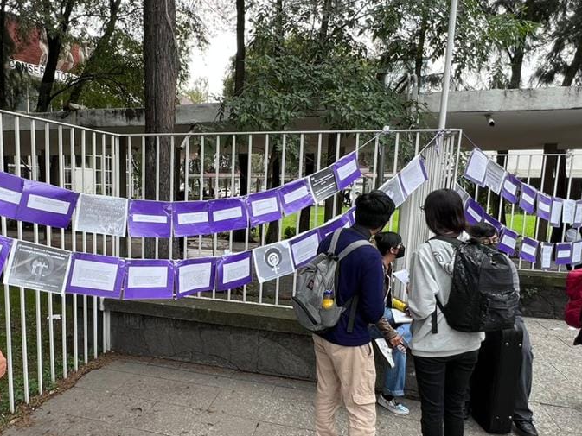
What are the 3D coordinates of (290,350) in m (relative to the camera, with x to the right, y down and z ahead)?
(-0.03, 1.24, 4.44)

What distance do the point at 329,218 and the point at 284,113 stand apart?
1.97 meters

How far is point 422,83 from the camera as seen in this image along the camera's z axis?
8.14m

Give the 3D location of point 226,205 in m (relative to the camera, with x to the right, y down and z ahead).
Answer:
(-0.58, -0.09, 4.13)

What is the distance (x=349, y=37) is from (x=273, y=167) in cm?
240

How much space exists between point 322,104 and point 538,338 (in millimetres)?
3949

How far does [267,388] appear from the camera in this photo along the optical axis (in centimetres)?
421

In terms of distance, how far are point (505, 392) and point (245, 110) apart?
13.9ft

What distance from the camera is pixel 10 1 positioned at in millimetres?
8479

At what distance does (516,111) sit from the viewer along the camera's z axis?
8685mm

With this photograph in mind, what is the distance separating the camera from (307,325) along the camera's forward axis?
2.83 metres

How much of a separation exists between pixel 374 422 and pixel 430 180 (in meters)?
2.36

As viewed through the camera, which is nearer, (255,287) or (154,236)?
(154,236)

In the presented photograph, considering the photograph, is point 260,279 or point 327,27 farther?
point 327,27

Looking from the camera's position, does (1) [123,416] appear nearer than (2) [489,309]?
No

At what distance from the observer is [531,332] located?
21.9 ft

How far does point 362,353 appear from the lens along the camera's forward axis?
2799 mm

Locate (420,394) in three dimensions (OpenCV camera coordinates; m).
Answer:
(0.71, 1.02, 2.85)

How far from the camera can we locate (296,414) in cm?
379

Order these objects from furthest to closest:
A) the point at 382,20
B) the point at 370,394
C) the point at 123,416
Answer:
the point at 382,20, the point at 123,416, the point at 370,394

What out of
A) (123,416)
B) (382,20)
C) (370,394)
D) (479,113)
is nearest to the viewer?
(370,394)

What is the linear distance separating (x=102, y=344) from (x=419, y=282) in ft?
11.3

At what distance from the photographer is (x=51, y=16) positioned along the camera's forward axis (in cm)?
760
